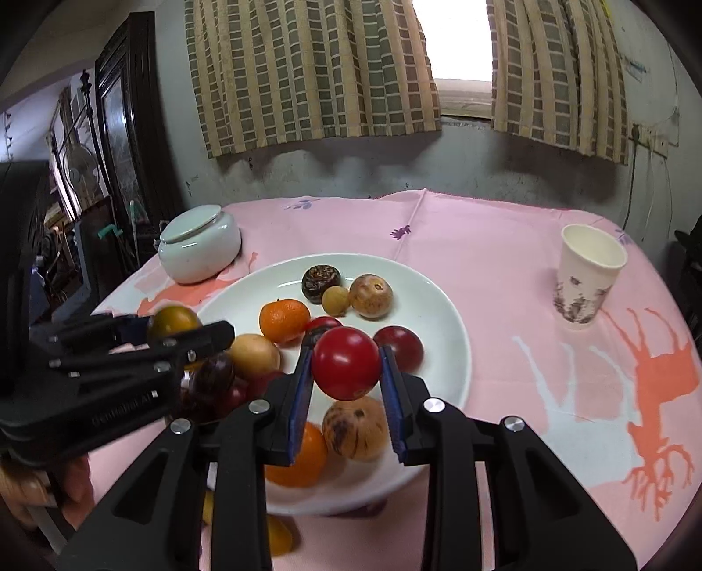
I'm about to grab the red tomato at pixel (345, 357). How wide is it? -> 29 millimetres
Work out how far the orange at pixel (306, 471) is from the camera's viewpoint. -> 123 millimetres
